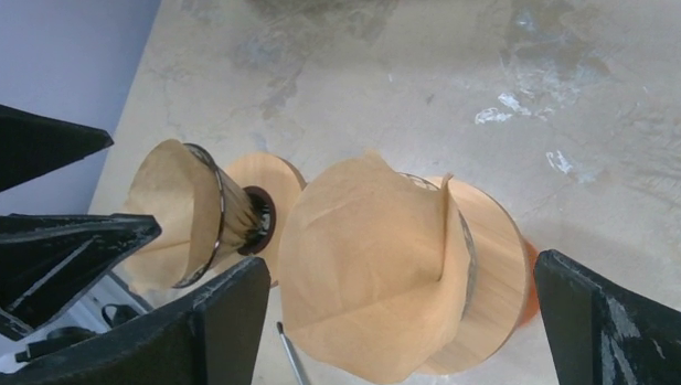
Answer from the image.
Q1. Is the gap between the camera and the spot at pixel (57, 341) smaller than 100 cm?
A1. Yes

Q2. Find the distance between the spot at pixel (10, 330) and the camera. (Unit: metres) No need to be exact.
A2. About 0.26 m

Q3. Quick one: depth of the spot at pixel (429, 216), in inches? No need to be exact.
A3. About 8 in

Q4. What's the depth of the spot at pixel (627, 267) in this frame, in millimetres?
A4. About 341 mm

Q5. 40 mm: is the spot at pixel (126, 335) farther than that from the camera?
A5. Yes

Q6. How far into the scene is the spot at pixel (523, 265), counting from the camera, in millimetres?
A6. About 258 mm

